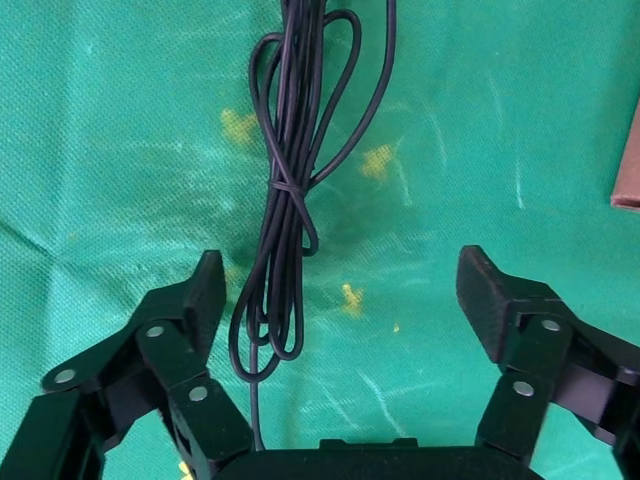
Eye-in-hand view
does pixel (279, 45) sit closer to the lens than pixel (274, 391) does
Write 1 for yes and 0 for no.
1

distance from pixel (430, 162) to pixel (259, 295)? Round it.
About 9 cm.

At what distance from the camera does pixel (259, 295) appear? Round it.
About 16 cm.

Where along the depth axis is pixel (8, 388), counting from the camera? Round it.
About 15 cm.

If you stretched a string from pixel (8, 388) straight to pixel (211, 225), how long would it be? Round it.
About 9 cm.

Distance of pixel (211, 225) from the lens? Round it.
About 16 cm.

